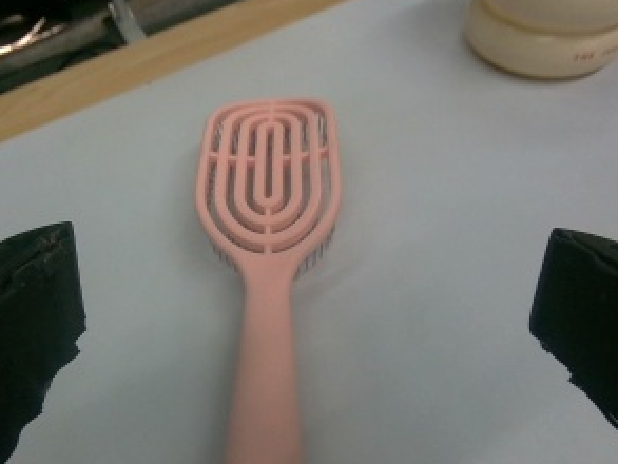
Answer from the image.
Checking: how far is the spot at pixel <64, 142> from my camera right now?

Around 0.304 m.

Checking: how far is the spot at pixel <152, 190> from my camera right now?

Around 0.274 m.

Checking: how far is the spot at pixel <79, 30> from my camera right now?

Around 1.516 m.

